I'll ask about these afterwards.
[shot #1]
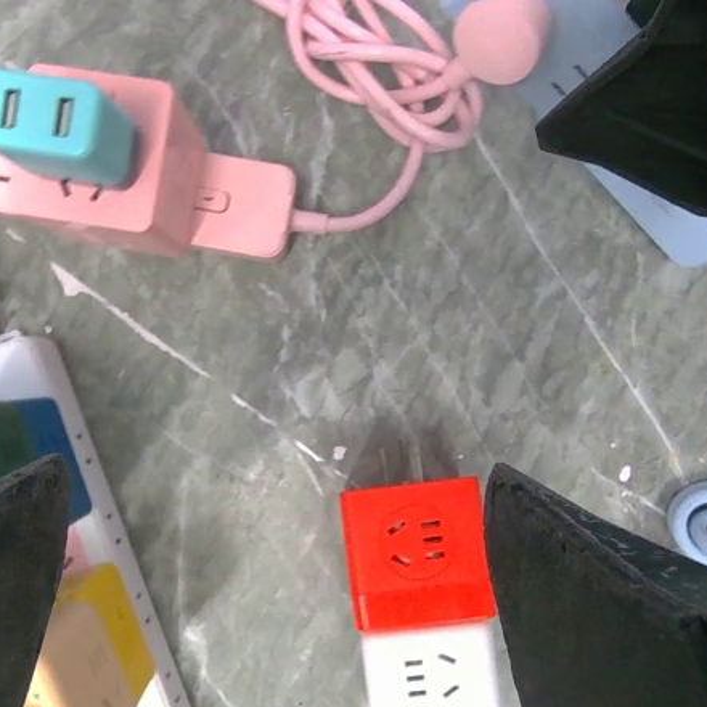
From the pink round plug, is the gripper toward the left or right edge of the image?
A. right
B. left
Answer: B.
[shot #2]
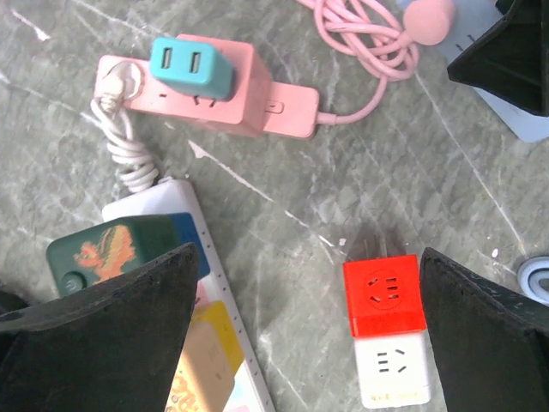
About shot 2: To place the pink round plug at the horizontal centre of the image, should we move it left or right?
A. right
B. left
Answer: B.
